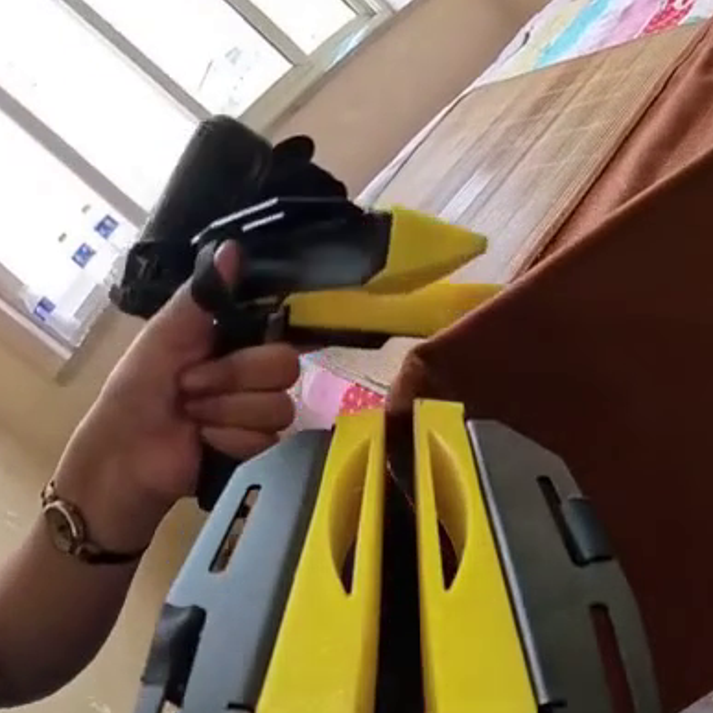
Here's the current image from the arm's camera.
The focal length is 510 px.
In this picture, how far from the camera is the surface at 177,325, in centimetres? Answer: 20.7
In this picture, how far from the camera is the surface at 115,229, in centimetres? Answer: 167.6
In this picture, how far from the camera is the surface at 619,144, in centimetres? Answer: 63.4
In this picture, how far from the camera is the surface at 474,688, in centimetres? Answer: 5.7
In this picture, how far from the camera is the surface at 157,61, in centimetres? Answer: 168.1
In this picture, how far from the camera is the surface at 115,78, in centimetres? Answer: 164.0
